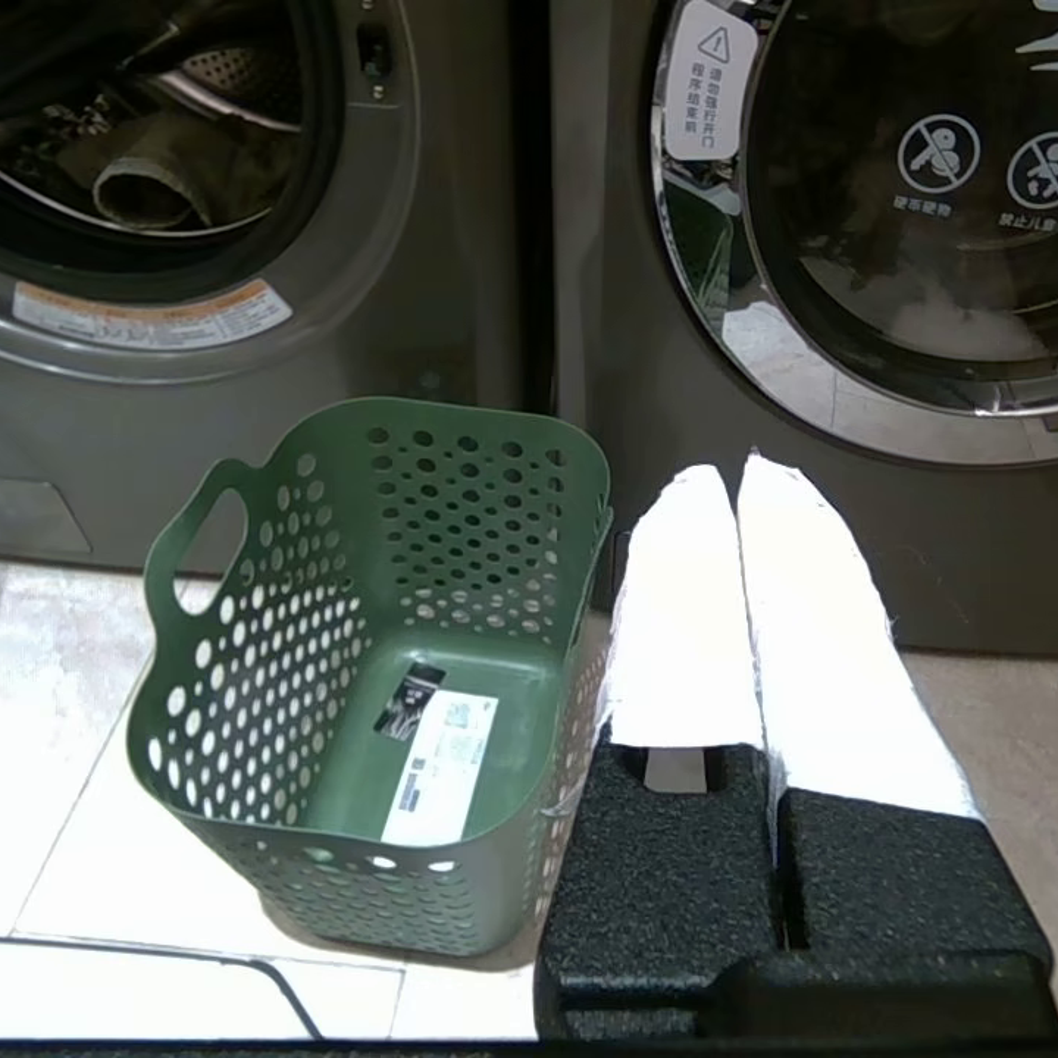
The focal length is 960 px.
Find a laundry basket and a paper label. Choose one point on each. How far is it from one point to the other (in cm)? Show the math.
Laundry basket: at (353, 751), depth ≈ 90.8 cm
Paper label: at (249, 310), depth ≈ 79.7 cm
Difference in the image plane ≈ 40.1 cm
Depth difference = 90.8 - 79.7 = 11.1 cm
Straight-line distance = √(difference in the image plane² + depth difference²) = √(40.1² + 11.1²) = 41.6 cm
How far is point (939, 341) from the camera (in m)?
0.749
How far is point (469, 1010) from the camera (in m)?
0.760
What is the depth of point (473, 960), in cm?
78.7
